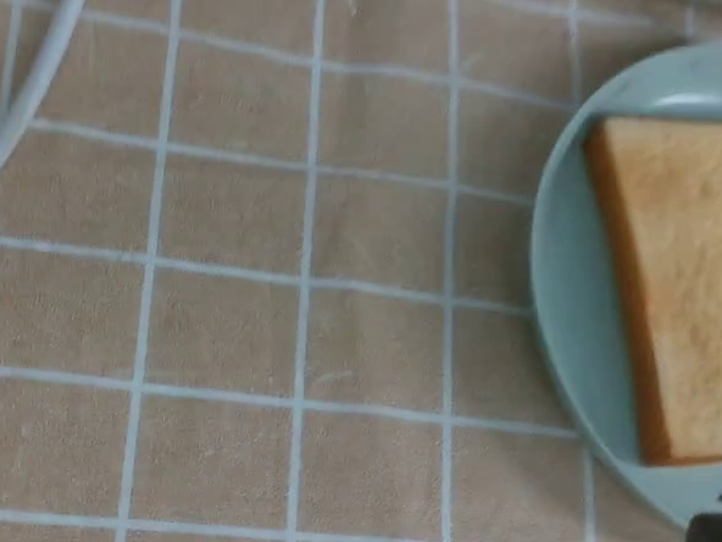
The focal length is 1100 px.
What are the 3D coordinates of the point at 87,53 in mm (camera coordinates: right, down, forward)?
(-84, -67, 339)

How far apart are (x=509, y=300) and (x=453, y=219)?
32 mm

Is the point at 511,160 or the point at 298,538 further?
the point at 511,160

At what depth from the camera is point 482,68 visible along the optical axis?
382 millimetres

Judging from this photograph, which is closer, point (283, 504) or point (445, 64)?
point (283, 504)

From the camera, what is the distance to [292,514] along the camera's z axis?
1.021ft

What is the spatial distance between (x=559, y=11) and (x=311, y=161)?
115 mm

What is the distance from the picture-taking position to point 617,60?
1.308 ft

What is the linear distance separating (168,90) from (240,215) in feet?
0.150

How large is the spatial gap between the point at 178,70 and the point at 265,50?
0.099ft

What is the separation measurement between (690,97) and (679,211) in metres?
0.056

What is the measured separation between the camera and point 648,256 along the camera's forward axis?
0.352 m

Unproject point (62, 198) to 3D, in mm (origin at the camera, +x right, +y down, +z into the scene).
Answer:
(-87, -21, 322)

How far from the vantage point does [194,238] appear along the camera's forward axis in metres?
0.330

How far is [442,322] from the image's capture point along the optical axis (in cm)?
34.6

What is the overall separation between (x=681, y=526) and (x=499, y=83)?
15.8cm

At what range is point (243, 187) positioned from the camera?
1.118 ft

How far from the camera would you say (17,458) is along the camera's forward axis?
293mm

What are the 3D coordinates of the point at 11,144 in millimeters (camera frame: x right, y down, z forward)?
(-101, -36, 318)

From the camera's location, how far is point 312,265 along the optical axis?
339 millimetres

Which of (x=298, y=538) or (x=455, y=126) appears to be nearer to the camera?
(x=298, y=538)
